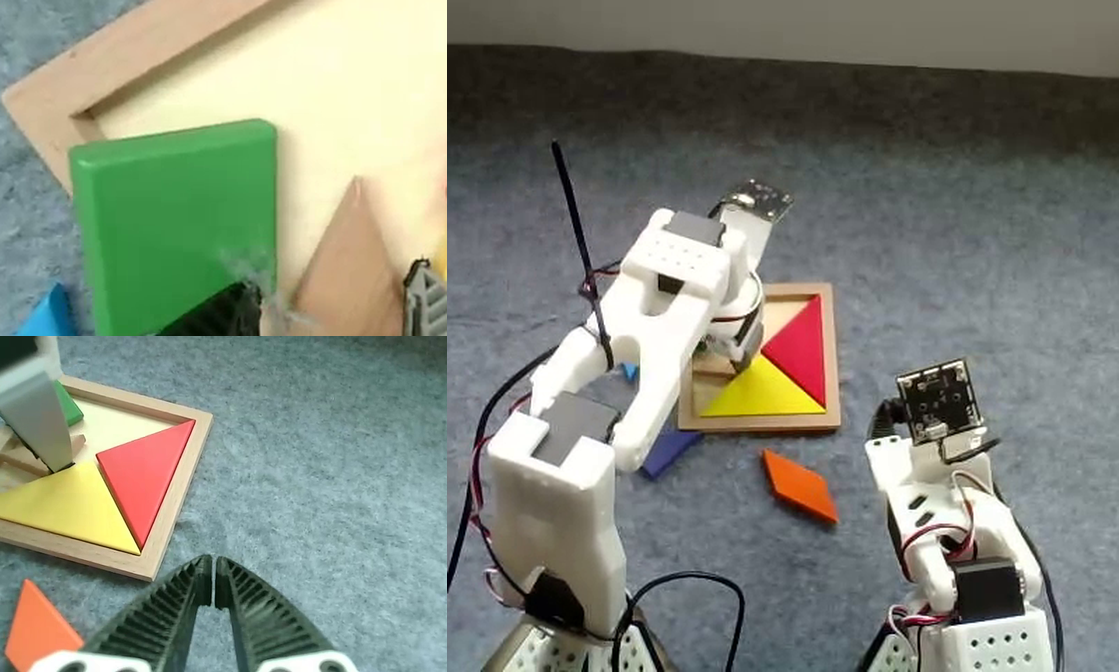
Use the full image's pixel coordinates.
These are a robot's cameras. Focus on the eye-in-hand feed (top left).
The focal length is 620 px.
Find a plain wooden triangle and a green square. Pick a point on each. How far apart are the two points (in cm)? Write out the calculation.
Plain wooden triangle: at (344, 266), depth ≈ 12.3 cm
Green square: at (176, 225), depth ≈ 11.0 cm
Offset across the image ≈ 3.2 cm
Depth offset = 12.3 − 11.0 = 1.3 cm
Distance = √(offset across the image² + depth offset²) = √(3.2² + 1.3²) = 3.5 cm
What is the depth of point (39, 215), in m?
0.13
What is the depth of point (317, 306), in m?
0.13
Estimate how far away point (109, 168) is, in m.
0.10
